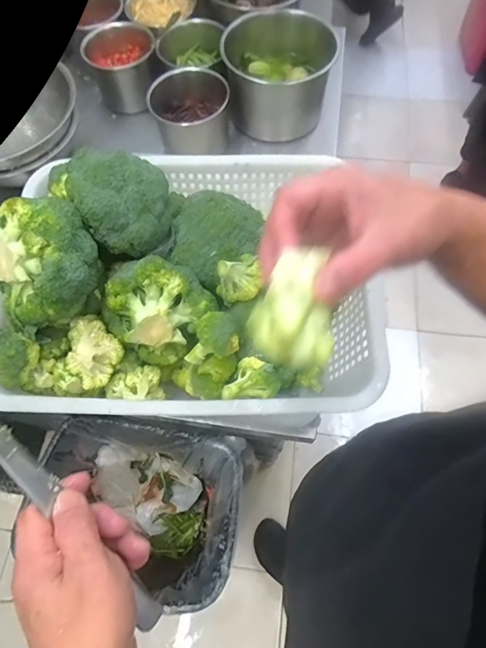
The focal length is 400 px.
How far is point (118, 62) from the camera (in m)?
0.639
